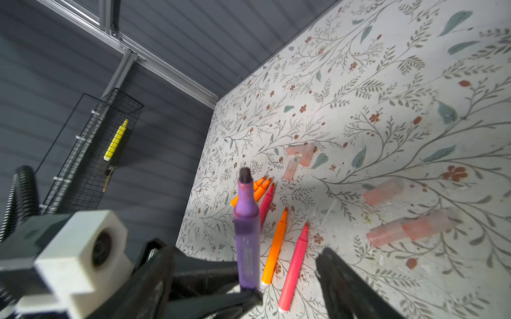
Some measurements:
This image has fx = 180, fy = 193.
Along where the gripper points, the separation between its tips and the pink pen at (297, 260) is 106mm.
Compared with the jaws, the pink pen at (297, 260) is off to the right.
